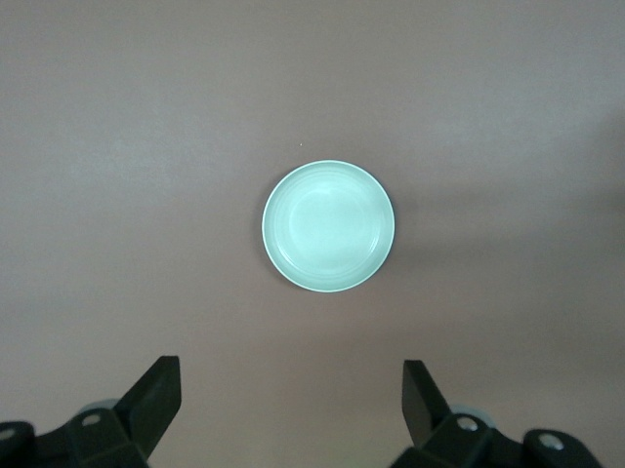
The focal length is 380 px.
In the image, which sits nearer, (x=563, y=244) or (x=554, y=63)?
(x=554, y=63)

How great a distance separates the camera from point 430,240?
1.765 ft

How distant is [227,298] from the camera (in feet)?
1.81

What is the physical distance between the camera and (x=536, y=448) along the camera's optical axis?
89 millimetres

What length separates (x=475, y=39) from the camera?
19.46 inches

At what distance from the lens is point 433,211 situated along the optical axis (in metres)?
0.53

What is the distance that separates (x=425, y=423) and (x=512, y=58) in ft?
1.76

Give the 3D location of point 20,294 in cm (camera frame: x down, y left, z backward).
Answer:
(8.2, 42.9, -54.9)

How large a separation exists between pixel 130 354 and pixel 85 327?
3.01 inches

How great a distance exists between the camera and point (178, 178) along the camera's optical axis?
1.715ft

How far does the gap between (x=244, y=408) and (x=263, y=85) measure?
47.1 cm

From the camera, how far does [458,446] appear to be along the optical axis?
87mm

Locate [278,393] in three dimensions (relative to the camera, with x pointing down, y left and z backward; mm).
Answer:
(234, 55, -573)

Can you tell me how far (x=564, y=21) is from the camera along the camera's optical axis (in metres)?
0.49

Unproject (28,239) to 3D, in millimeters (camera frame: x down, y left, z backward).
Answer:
(0, 408, -536)

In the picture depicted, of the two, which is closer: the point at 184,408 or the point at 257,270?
the point at 257,270

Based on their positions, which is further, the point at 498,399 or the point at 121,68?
the point at 498,399

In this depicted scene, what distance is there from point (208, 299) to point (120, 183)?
0.667ft

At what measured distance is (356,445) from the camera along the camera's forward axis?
1.922 feet

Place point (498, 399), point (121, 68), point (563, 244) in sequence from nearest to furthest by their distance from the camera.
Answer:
point (121, 68) → point (563, 244) → point (498, 399)

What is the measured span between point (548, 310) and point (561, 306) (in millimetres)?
19

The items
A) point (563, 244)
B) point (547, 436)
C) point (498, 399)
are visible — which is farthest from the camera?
point (498, 399)

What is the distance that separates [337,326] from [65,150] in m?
0.45
